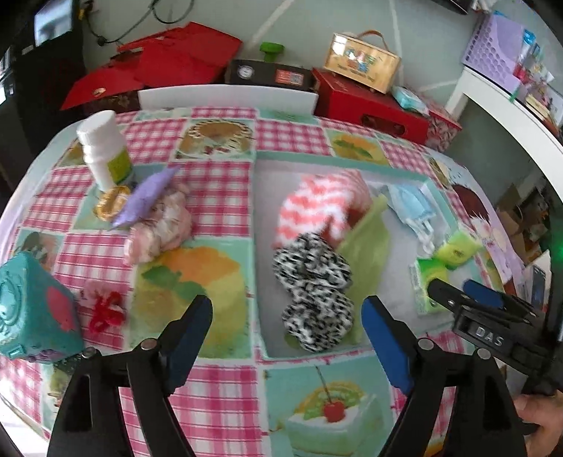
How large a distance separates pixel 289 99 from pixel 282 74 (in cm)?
6.1

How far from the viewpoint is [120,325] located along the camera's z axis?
0.474 ft

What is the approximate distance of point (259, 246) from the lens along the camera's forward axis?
221 mm

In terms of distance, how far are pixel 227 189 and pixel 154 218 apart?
0.315 feet

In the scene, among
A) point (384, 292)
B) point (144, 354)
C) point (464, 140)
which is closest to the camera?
point (144, 354)

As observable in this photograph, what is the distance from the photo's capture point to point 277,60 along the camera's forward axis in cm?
59.2

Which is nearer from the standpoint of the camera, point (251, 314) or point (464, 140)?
point (251, 314)

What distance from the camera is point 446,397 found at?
0.14 metres

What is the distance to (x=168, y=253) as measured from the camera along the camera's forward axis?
202 mm

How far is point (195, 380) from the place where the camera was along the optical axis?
0.14 meters

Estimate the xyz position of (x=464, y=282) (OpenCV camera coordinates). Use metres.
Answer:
(0.213, 0.060, 0.193)

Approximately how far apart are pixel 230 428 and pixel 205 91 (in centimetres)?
54.3

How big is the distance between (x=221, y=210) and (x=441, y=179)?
44.0cm

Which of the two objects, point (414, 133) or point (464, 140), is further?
point (464, 140)

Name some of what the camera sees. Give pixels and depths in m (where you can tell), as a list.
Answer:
- teal box (29, 310)
- red bow (104, 311): 0.142 m
- pink scrunchie (161, 225): 0.194 m
- white pill bottle (104, 148): 0.185 m
- checkered tablecloth (220, 391): 0.141 m
- sock (316, 207): 0.208 m

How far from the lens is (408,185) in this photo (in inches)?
11.70

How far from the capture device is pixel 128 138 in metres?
0.30

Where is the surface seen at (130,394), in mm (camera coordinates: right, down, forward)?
(-130, 138, 119)
